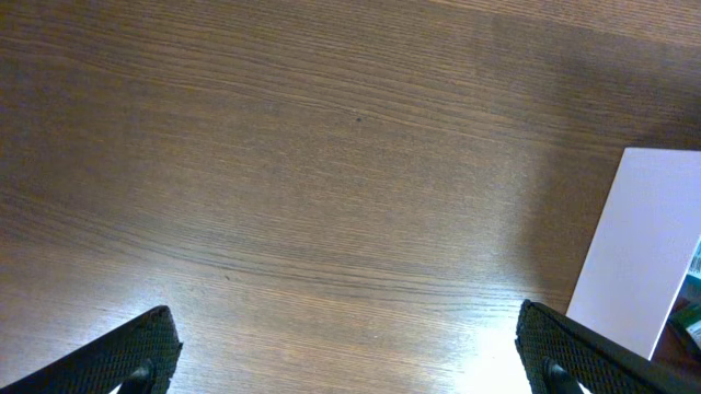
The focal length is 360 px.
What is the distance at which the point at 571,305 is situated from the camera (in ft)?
1.116

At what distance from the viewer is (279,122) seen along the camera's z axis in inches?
12.54

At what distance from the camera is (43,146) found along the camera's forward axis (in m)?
0.326

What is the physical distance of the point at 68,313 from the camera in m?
0.357

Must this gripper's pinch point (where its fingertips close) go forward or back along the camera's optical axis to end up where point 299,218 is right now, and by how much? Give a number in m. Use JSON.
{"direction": "forward", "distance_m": 0.239}

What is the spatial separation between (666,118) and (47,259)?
59.3cm

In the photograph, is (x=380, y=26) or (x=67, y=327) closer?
(x=380, y=26)

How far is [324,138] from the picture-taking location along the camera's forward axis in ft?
1.051

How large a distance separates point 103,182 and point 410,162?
28.7cm

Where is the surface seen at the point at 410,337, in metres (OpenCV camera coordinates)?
(0.058, 0.139, 0.353)

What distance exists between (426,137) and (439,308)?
0.166m

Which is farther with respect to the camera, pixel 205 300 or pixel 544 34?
pixel 205 300

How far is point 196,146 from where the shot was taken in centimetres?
32.4

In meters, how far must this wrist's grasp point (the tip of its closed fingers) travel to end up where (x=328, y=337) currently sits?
0.282

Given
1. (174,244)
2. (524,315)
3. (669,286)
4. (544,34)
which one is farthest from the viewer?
(174,244)

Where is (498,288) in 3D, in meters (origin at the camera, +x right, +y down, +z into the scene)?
(0.142, 0.088, 0.342)

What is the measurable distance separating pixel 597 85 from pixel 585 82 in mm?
11

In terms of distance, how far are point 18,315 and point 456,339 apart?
17.48 inches

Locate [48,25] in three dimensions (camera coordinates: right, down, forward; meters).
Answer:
(-0.265, -0.150, 0.308)

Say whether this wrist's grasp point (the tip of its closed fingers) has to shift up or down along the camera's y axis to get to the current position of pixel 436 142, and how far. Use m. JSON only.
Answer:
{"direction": "up", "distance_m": 0.083}

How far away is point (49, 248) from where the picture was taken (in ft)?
1.131

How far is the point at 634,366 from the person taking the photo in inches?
2.40

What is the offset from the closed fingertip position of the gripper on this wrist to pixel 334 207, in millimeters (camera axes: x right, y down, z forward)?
(-15, -25, 236)

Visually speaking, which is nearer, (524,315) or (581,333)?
(581,333)

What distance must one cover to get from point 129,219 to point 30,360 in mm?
196

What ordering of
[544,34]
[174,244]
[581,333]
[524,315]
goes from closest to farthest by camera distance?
[581,333] < [524,315] < [544,34] < [174,244]

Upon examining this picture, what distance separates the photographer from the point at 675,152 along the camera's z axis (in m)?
0.263
